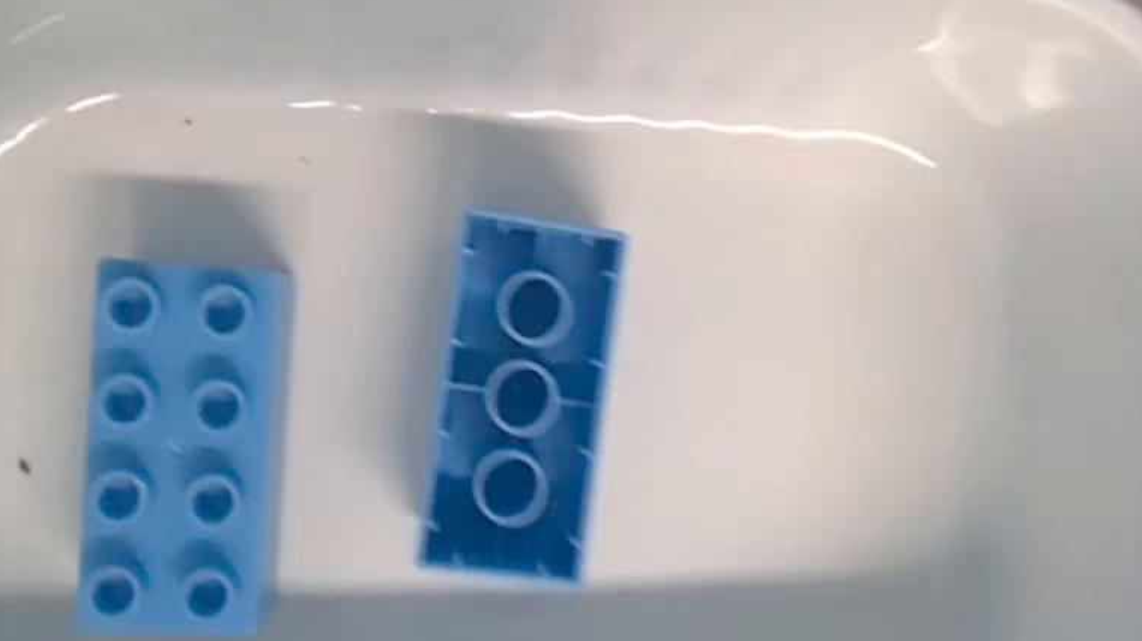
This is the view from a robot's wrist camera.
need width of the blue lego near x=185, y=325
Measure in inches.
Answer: 1.3 inches
